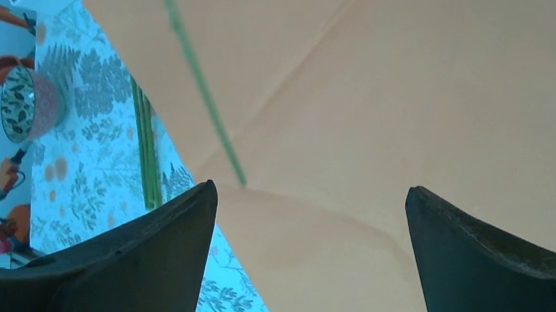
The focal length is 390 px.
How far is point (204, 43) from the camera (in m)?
0.450
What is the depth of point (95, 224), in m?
0.573
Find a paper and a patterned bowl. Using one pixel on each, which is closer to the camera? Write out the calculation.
Paper: pixel (439, 49), depth ≈ 31.0 cm
Patterned bowl: pixel (32, 104), depth ≈ 59.9 cm
Compare the depths: 31.0 < 59.9
Closer to the camera: paper
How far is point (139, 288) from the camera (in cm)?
8.6
